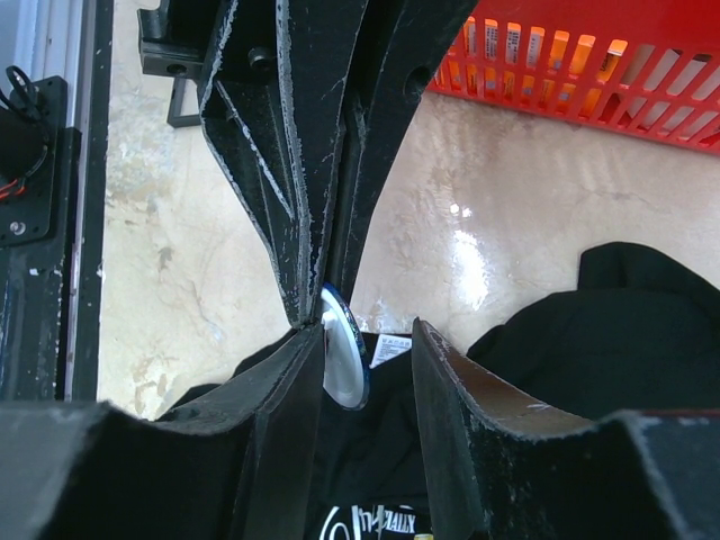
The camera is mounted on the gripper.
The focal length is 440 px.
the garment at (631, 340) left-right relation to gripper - Right
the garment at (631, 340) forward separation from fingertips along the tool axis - 0.071 metres
